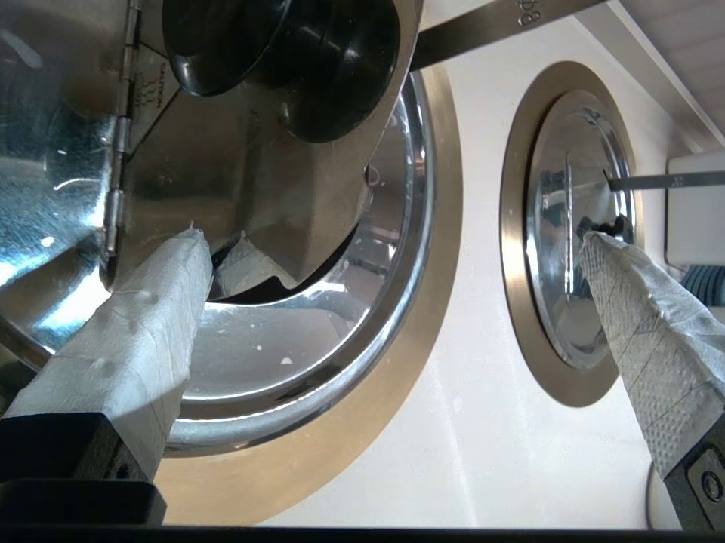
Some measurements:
Distance between the surface at (630, 222) and the surface at (579, 367) please
I need it in mm. 208
What's the straight distance from the surface at (439, 516) over to the surface at (331, 320)? I need it in mm. 154
Distance between the surface at (26, 426) and the surface at (131, 376) please
I need it in mm. 16
